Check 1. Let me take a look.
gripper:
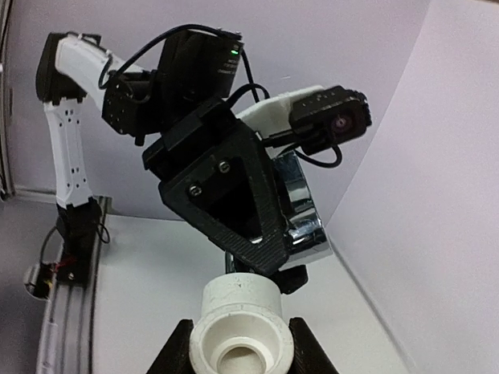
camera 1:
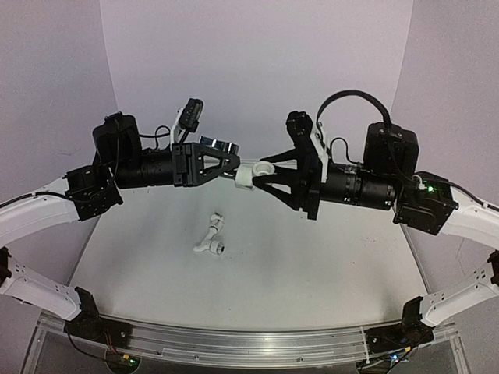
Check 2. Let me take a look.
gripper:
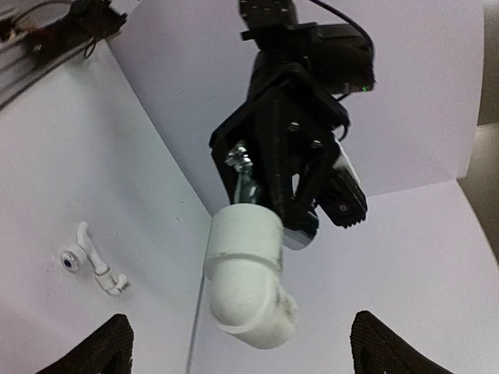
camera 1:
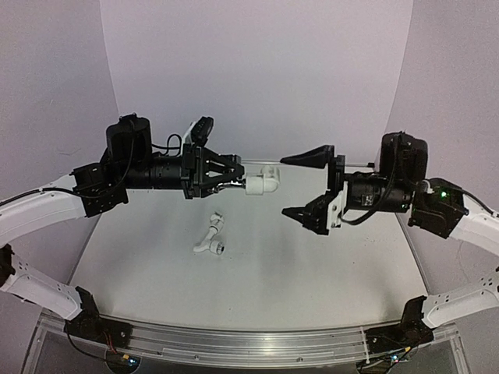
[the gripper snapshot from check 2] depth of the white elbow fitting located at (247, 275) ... 100 mm.
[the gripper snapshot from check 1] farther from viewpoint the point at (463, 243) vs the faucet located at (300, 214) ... The point at (463, 243).
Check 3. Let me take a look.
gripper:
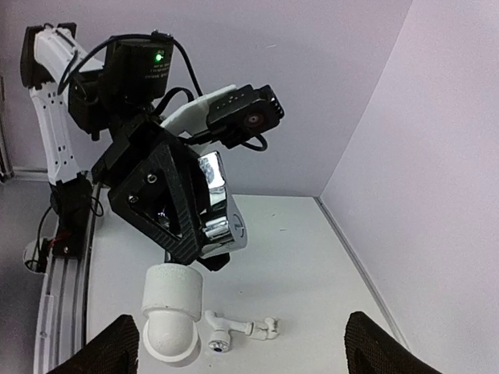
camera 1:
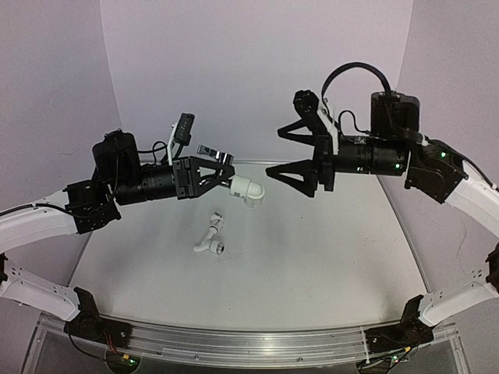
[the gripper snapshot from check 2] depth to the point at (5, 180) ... 289 mm.
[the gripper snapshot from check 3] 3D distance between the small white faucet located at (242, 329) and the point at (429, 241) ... 496 mm.
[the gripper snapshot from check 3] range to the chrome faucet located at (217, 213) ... 174 mm.
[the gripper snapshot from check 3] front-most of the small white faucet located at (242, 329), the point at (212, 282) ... The small white faucet located at (242, 329).
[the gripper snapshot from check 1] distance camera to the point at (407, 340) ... 595 mm.
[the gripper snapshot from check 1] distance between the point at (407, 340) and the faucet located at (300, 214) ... 741 mm.
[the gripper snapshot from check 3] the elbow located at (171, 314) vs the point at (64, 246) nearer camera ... The elbow located at (171, 314).
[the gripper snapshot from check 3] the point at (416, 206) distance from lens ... 636 mm.
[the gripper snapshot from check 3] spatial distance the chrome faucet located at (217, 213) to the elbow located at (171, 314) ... 69 mm.
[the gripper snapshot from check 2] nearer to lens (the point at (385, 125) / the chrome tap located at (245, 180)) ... The chrome tap located at (245, 180).
